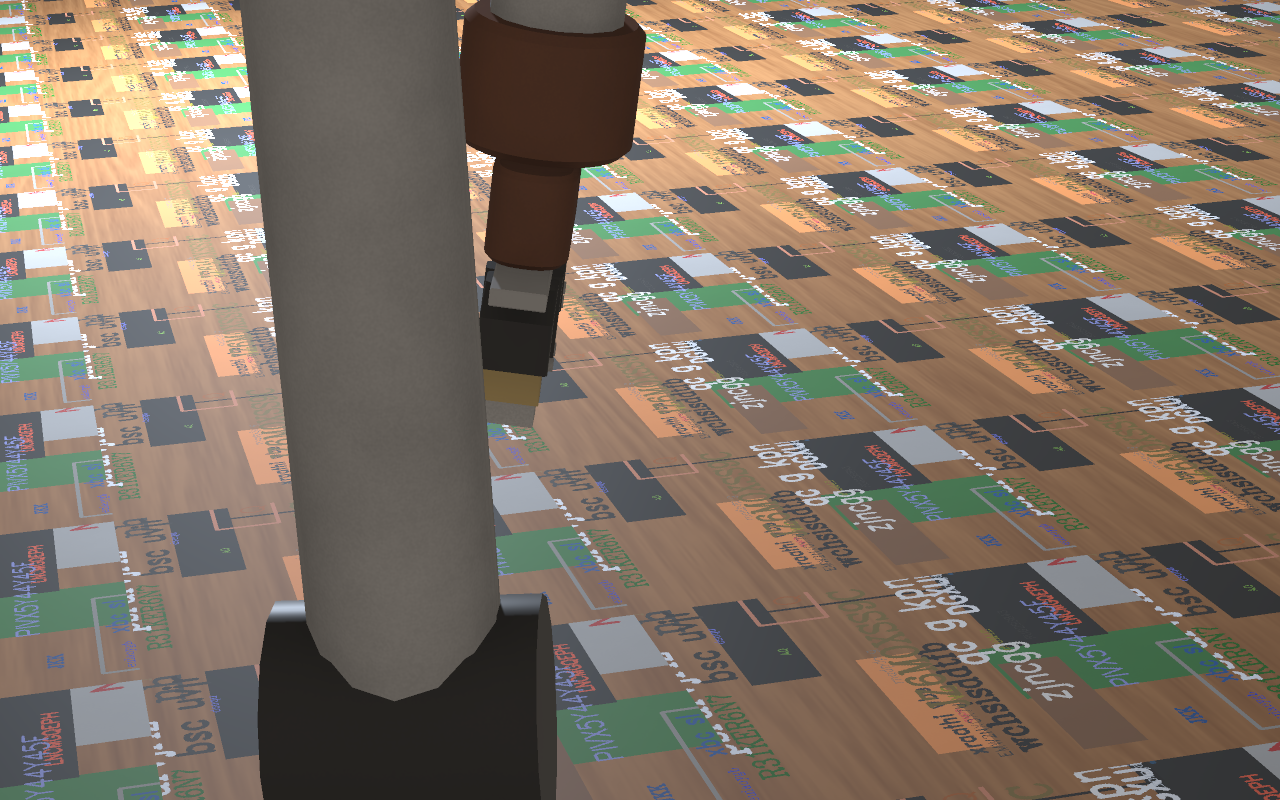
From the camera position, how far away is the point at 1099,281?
4.974 feet

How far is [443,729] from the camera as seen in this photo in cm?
58.0

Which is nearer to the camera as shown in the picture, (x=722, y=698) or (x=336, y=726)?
(x=336, y=726)

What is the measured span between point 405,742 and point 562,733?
0.354 metres

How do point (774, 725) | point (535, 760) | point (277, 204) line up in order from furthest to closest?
point (774, 725), point (535, 760), point (277, 204)

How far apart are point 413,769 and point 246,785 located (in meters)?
0.334

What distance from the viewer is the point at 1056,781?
2.874 feet

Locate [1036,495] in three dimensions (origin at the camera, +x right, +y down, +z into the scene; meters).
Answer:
(0.176, 0.042, 1.157)

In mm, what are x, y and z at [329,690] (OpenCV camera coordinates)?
(-70, 65, 584)

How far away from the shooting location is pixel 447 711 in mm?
580

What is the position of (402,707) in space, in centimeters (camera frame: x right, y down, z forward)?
(-5.3, 6.9, 58.1)

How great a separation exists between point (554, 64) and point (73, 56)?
1781 mm

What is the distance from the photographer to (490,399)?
0.870 m

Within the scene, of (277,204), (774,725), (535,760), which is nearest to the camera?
(277,204)

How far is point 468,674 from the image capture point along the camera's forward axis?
0.583m

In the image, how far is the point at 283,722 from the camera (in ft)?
1.908

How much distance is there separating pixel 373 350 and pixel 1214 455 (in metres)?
0.727

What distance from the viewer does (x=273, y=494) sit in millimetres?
1205

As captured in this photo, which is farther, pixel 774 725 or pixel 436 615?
pixel 774 725

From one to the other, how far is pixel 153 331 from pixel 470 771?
958mm

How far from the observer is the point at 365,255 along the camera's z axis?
0.541 m

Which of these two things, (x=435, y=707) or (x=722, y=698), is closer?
(x=435, y=707)

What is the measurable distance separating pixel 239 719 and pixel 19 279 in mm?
748
